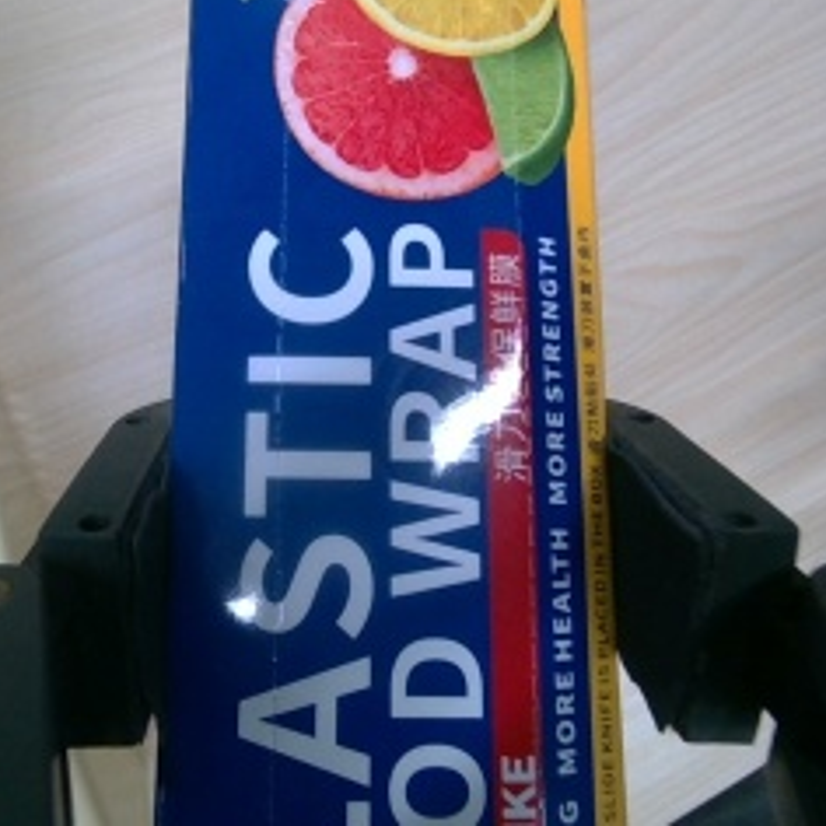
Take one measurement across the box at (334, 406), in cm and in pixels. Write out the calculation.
Real size ~ 5.1 cm
Edges: (173, 406), (603, 406)
Apparent size = 603 - 173 = 430 px
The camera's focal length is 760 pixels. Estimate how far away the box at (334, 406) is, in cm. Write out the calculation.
Distance = focal length * real size / apparent size = 760 * 5.1 / 430 = 9.0 cm
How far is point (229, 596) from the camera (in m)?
0.09
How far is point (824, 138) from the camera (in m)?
0.39
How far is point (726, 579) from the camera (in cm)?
7.1
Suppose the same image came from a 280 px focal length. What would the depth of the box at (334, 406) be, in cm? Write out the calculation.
Distance = focal length * real size / apparent size = 280 * 5.1 / 430 = 3.3 cm
